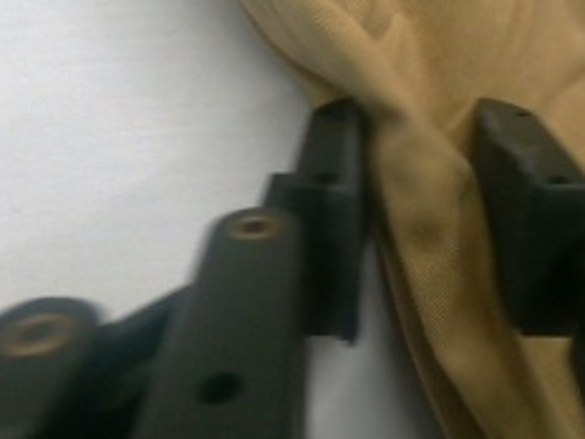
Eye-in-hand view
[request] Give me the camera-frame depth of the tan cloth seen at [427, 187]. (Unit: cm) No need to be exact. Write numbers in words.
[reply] nine centimetres
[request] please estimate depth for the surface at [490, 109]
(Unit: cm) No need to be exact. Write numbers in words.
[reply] ten centimetres
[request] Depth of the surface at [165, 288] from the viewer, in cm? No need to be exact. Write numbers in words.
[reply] ten centimetres
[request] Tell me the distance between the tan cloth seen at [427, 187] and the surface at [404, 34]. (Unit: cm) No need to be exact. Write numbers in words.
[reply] three centimetres
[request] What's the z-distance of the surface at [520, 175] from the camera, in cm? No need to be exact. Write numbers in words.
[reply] eight centimetres
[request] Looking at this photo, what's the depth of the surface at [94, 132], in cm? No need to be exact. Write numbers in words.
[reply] eleven centimetres
